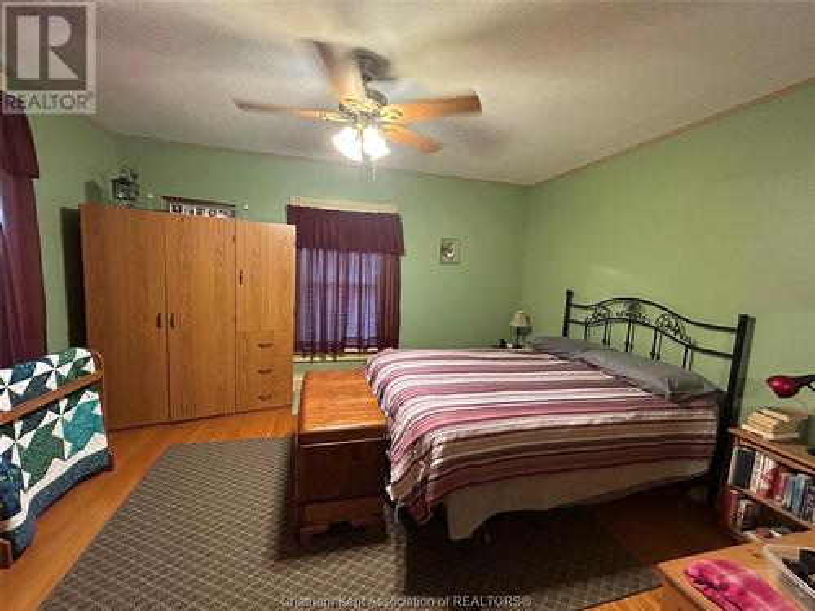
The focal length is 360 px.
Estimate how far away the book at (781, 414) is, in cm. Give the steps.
Edge pixels: (759, 411), (809, 417)
Physical size ≈ 26.3 cm
Size in pixels = sqrt((809 - 759)^2 + (417 - 411)^2) = 50 px
Depth = focal length * physical size / size in pixels = 360 * 26.3 / 50 = 189.4 cm
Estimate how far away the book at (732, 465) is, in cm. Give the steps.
Edge pixels: (735, 445), (730, 484)
Physical size ≈ 21.9 cm
Size in pixels = sqrt((735 - 730)^2 + (484 - 445)^2) = 39 px
Depth = focal length * physical size / size in pixels = 360 * 21.9 / 39 = 202.2 cm
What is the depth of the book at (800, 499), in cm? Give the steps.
Edge pixels: (806, 475), (800, 517)
Physical size ≈ 20.1 cm
Size in pixels = sqrt((806 - 800)^2 + (517 - 475)^2) = 42 px
Depth = focal length * physical size / size in pixels = 360 * 20.1 / 42 = 172.3 cm
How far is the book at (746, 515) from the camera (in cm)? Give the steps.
Edge pixels: (747, 498), (740, 533)
Physical size ≈ 19.0 cm
Size in pixels = sqrt((747 - 740)^2 + (533 - 498)^2) = 36 px
Depth = focal length * physical size / size in pixels = 360 * 19.0 / 36 = 190.0 cm
